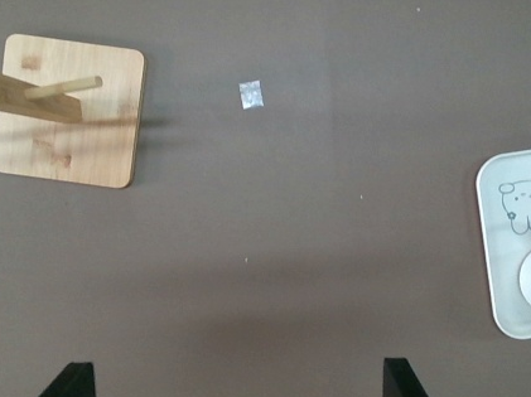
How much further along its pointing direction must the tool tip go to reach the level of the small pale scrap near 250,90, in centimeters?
Looks like 41.3 cm.

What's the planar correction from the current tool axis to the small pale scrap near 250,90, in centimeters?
You'd move 1.6 cm to the left and 13.8 cm up.

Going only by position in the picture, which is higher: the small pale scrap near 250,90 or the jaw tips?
The small pale scrap near 250,90 is higher in the picture.

